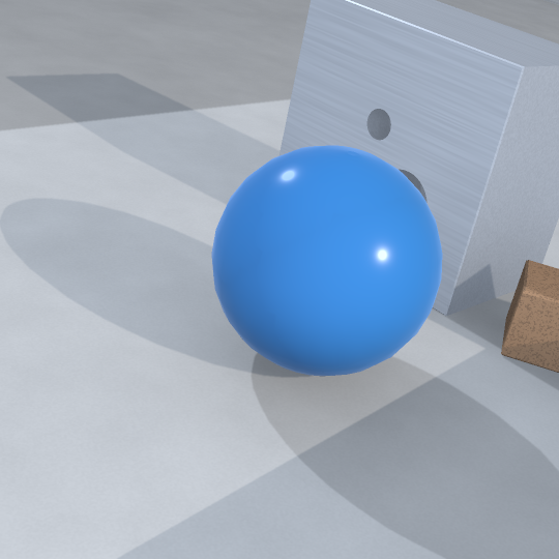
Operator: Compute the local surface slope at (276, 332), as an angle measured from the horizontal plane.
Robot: 75°
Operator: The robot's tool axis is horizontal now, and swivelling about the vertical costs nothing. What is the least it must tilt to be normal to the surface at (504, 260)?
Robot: 0°
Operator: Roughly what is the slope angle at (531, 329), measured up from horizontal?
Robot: 90°
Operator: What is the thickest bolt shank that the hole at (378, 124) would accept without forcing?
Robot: 1.1 centimeters
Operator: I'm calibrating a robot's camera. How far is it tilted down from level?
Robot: 26°
